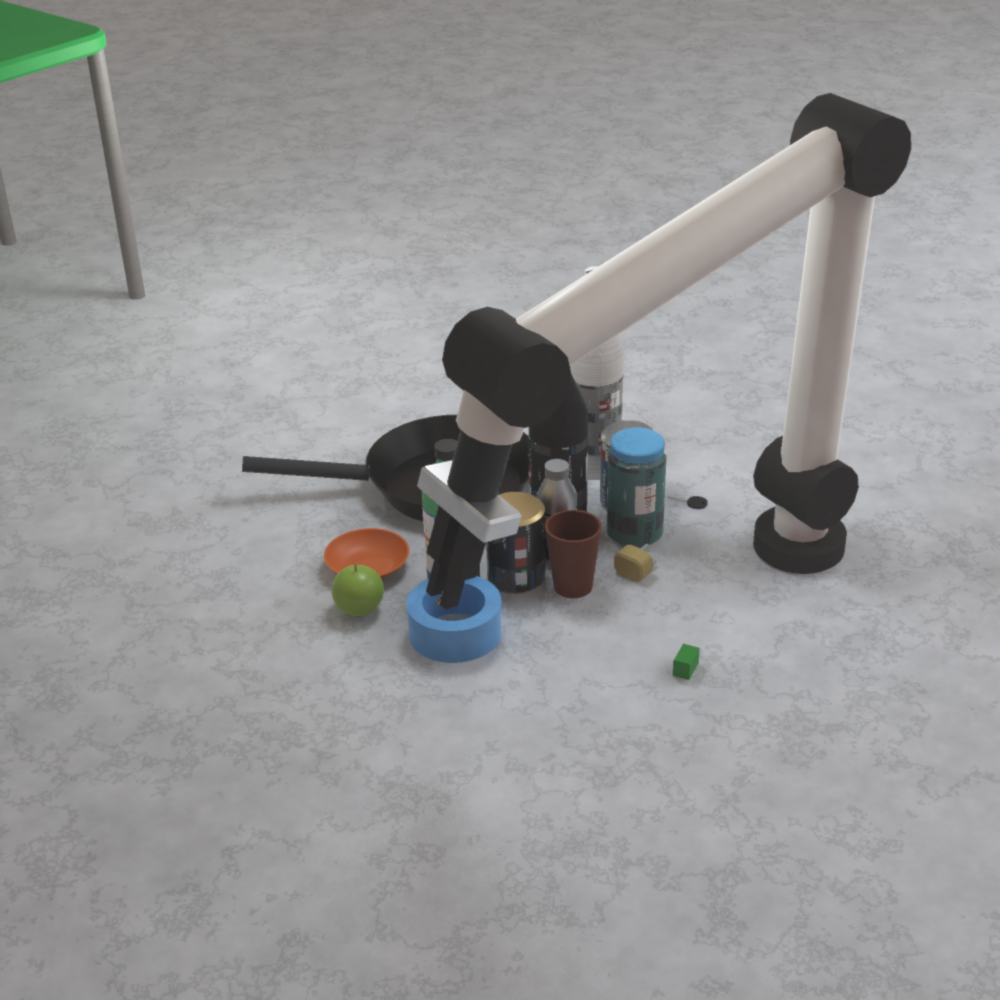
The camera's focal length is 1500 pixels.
In camera coordinates, the cup located at (573, 551) has a depth of 1.8m.
The distance from the camera to the can located at (520, 550) is 1.8m.
Of the two, point (461, 763) and point (767, 473), the farther is point (767, 473).
